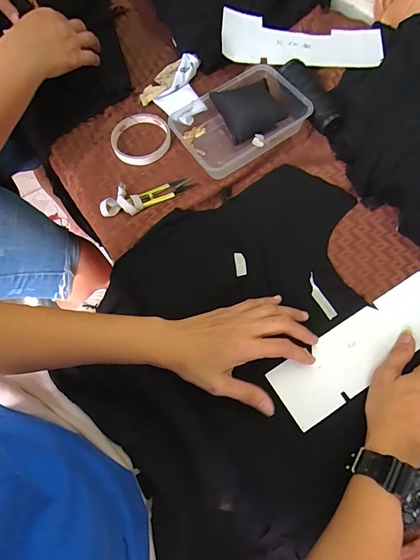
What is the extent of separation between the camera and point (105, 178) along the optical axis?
0.50 meters

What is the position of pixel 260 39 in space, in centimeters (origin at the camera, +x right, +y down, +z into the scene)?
(7.5, -36.1, 53.5)

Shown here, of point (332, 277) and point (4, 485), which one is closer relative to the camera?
point (4, 485)

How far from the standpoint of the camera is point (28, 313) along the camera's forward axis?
355 millimetres

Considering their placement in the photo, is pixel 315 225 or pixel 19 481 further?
pixel 315 225

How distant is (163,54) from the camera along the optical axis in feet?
1.93

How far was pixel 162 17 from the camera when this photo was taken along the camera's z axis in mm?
598

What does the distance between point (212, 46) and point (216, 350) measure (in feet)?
1.52

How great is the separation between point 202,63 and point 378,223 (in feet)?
1.18

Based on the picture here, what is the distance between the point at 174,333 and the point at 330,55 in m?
0.48

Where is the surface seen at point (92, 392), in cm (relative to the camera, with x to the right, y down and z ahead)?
(-14.9, 14.3, 45.3)

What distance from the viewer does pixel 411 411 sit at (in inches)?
13.55

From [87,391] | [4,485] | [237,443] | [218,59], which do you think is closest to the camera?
[4,485]

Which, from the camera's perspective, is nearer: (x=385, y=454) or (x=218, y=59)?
(x=385, y=454)

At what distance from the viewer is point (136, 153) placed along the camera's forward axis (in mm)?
506

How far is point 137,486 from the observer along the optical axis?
44.6 centimetres

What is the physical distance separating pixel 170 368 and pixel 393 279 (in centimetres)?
29.1

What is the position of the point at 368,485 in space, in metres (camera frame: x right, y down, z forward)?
(0.137, 0.178, 0.308)

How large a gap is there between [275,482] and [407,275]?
0.29 metres

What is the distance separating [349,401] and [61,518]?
297 mm

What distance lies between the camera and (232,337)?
14.58 inches

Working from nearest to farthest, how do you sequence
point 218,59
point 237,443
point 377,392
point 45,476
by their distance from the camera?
point 45,476, point 377,392, point 237,443, point 218,59

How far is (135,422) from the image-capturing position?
1.478 feet
